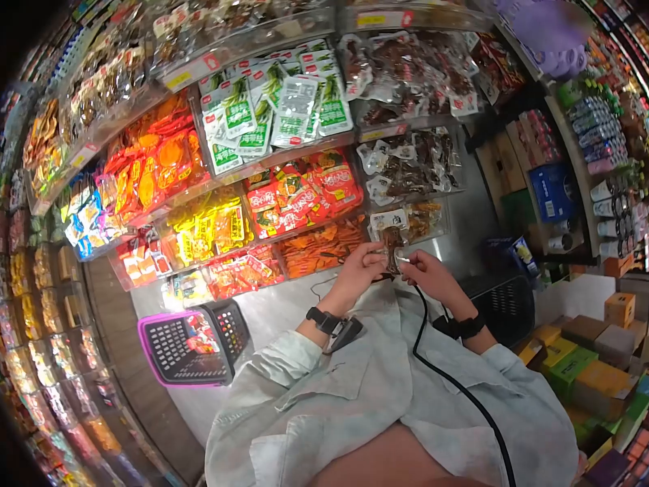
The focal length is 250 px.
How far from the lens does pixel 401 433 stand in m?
0.174

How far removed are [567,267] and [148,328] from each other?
98.75 inches

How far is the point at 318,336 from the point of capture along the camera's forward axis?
0.424 metres

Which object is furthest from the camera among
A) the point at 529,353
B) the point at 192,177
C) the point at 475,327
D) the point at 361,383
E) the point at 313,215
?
the point at 529,353

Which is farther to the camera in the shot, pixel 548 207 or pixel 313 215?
pixel 548 207

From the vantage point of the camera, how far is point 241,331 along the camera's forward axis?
4.526 feet

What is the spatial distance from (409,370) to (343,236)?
584mm

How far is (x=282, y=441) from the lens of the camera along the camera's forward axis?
158 mm

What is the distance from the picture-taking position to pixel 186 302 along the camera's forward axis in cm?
87.2

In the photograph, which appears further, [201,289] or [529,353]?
[529,353]

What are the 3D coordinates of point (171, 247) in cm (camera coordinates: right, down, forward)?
(-49.3, 1.0, 69.3)

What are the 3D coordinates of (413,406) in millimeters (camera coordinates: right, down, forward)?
(89, 171, 209)

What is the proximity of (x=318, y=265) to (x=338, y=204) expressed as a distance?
0.269 metres

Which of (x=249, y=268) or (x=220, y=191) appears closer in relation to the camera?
(x=220, y=191)

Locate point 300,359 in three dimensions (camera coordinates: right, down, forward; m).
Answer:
(-0.046, 0.201, 0.400)

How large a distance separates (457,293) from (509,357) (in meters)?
0.166

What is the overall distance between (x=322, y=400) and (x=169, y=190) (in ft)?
1.643

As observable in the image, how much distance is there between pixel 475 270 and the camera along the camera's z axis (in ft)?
4.384

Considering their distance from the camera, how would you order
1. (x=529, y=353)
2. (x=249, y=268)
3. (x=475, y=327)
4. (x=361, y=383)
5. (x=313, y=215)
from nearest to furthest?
(x=361, y=383)
(x=475, y=327)
(x=313, y=215)
(x=249, y=268)
(x=529, y=353)

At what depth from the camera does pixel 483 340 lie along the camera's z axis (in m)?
0.358

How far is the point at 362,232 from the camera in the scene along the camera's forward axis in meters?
0.844

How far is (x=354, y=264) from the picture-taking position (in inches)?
18.70

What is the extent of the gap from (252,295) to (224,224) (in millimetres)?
929
